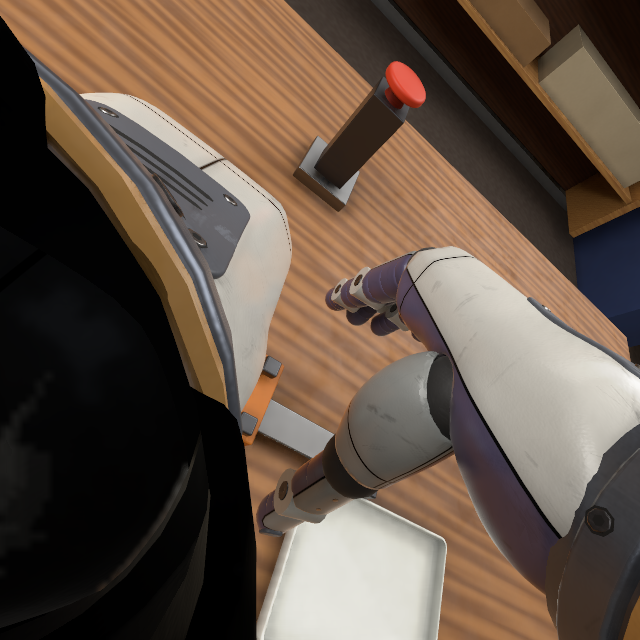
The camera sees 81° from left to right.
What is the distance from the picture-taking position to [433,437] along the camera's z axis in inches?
3.73

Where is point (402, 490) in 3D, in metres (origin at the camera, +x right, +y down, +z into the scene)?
(0.098, 0.203, 0.447)

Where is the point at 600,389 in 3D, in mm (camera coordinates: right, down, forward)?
(51, 13, 68)

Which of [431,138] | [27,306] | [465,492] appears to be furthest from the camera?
[431,138]

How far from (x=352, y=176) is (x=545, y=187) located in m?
3.658

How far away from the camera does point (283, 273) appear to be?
9.0 centimetres

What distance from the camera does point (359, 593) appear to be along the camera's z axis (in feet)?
1.221

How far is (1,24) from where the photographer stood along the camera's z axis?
0.044 feet

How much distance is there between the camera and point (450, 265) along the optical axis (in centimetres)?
11.9

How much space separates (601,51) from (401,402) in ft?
11.895

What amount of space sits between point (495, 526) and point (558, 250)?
3.684 meters

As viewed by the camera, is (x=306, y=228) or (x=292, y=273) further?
(x=306, y=228)

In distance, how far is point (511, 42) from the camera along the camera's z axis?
2255 millimetres

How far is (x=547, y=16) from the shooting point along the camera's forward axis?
2.506 metres

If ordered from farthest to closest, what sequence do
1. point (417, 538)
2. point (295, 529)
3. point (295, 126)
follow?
1. point (295, 126)
2. point (417, 538)
3. point (295, 529)

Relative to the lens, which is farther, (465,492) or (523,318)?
(465,492)

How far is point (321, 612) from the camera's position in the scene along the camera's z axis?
1.137 feet

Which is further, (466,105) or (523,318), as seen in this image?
(466,105)

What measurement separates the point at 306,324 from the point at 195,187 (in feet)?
1.275

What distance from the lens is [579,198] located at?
318.2 cm

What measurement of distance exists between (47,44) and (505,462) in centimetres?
54.8

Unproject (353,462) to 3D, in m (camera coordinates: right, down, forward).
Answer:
(0.010, 0.043, 0.112)

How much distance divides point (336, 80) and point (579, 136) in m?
2.658
